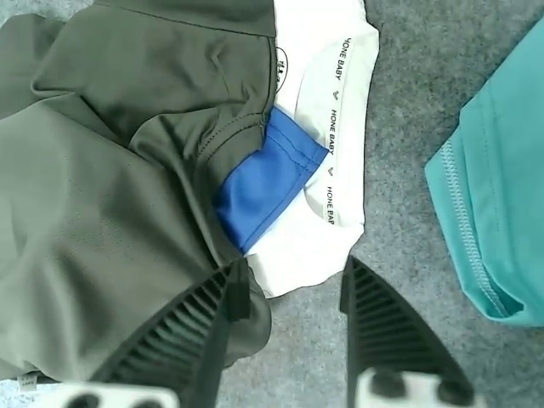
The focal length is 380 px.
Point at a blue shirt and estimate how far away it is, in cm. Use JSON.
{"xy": [263, 178], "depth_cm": 24.5}
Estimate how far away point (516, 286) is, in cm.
23.9
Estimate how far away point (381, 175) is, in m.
0.248
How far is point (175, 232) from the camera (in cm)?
21.7
